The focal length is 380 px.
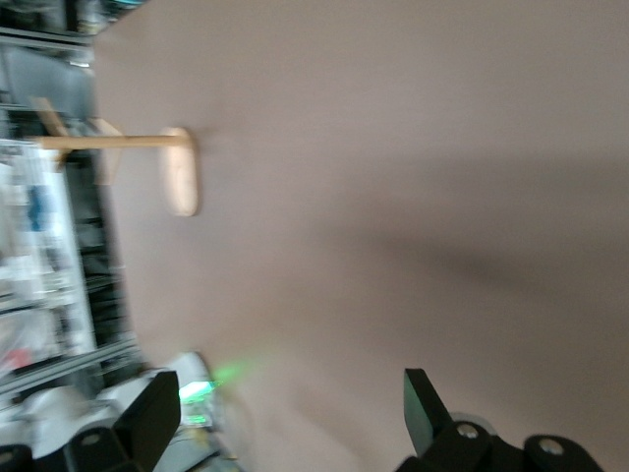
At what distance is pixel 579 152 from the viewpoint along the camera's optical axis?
33.8cm

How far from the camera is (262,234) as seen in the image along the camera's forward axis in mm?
747

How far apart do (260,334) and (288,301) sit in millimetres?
156

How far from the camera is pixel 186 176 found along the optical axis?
0.921 meters

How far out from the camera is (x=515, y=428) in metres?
0.433

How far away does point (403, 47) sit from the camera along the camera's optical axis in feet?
1.466

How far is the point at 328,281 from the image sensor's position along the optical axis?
2.055 feet

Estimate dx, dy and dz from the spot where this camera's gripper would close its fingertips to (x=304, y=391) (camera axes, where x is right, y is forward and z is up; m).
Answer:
(-0.014, 0.581, -0.243)

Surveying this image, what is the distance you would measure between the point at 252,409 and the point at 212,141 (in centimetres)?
64.7

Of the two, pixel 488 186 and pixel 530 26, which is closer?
pixel 530 26

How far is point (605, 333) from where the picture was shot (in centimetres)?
35.0

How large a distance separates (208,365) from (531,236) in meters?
0.958

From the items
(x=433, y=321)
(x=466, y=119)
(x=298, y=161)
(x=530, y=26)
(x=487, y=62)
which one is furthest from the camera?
(x=298, y=161)

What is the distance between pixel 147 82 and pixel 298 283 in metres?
0.749

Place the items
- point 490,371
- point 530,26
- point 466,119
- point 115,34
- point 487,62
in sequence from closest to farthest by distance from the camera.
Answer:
point 530,26
point 487,62
point 466,119
point 490,371
point 115,34

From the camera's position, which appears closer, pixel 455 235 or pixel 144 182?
pixel 455 235

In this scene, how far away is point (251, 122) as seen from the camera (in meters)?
0.704

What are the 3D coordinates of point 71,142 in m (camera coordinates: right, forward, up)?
(-0.446, 0.683, 0.173)

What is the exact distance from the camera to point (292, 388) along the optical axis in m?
0.774

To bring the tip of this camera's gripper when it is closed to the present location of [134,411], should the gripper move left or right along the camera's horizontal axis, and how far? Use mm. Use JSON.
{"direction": "left", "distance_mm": 46}

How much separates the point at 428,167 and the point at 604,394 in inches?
11.35

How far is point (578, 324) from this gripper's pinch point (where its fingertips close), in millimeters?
333

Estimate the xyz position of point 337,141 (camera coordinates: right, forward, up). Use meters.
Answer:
(0.030, 0.553, 0.140)

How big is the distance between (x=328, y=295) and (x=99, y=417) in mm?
748

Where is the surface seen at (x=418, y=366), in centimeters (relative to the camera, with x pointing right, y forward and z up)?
(13.9, 52.2, -17.7)

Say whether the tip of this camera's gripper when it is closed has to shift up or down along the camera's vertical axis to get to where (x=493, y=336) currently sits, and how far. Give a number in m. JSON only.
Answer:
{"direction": "down", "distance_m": 0.054}

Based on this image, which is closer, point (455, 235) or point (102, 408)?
point (455, 235)
